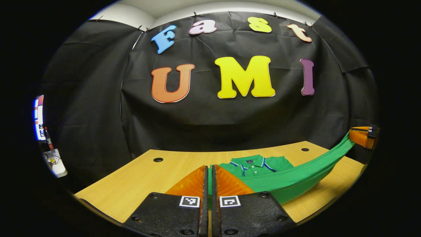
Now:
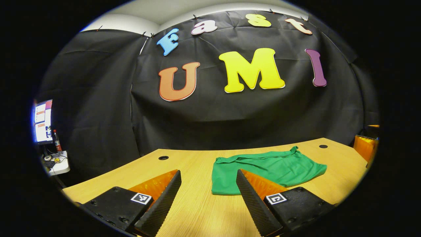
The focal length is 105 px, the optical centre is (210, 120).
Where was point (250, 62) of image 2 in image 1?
[244, 69]
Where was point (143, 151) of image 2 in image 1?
[133, 151]
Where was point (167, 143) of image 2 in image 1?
[158, 143]
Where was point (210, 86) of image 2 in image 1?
[203, 90]
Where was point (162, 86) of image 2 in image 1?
[155, 86]
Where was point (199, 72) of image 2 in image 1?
[193, 75]
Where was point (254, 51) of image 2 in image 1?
[250, 59]
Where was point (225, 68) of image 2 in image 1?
[219, 73]
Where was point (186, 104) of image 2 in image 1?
[179, 106]
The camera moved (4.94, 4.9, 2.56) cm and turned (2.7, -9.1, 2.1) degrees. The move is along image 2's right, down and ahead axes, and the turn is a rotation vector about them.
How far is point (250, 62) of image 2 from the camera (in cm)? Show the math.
Same point in image 1: (244, 69)
Lens distortion: too large to triangulate
Depth by eye ≈ 47.4 cm
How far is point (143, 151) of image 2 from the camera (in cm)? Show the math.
Same point in image 1: (133, 151)
Lens distortion: too large to triangulate
Depth by eye ≈ 64.4 cm
